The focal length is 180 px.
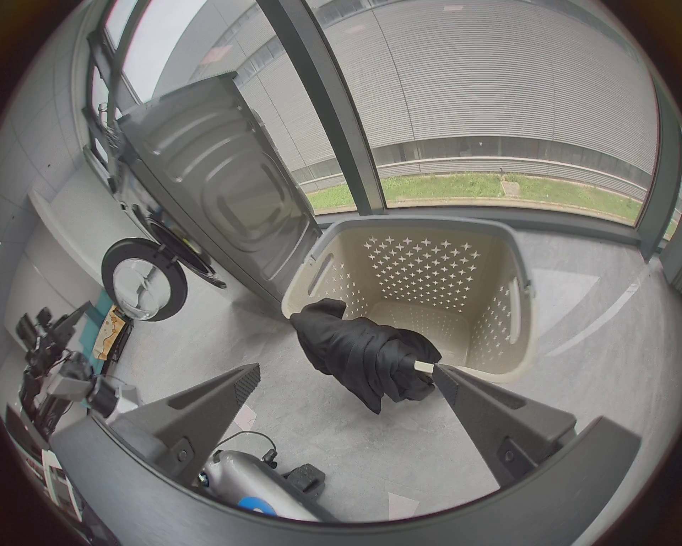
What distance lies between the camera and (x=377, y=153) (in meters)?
0.674

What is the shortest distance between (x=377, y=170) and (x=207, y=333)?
126.2 centimetres

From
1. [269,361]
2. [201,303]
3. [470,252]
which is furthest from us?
[201,303]

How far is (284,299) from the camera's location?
0.327m

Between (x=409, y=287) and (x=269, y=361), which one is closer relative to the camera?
(x=409, y=287)

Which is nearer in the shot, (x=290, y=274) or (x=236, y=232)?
(x=236, y=232)

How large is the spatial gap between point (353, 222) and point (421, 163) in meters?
0.496

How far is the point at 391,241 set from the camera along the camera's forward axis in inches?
15.91

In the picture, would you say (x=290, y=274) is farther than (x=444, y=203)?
No

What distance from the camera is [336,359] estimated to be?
10.14 inches

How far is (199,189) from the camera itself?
1.133ft

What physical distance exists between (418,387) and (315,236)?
633 mm

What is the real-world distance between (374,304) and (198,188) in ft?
2.036

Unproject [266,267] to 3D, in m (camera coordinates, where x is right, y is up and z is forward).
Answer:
(-0.230, 0.018, 0.547)

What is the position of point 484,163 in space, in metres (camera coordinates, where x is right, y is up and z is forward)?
(0.537, 0.411, 0.518)

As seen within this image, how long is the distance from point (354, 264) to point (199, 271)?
0.664 meters

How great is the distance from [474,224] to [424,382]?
278 mm

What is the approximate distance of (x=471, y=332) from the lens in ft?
1.419

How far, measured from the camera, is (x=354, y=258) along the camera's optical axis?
1.563 ft

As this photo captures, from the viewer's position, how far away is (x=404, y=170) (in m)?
0.688

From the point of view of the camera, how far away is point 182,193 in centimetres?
31.3

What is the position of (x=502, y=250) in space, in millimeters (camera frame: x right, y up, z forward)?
(278, 39, 256)

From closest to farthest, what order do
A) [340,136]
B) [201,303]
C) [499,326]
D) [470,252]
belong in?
[499,326]
[470,252]
[340,136]
[201,303]
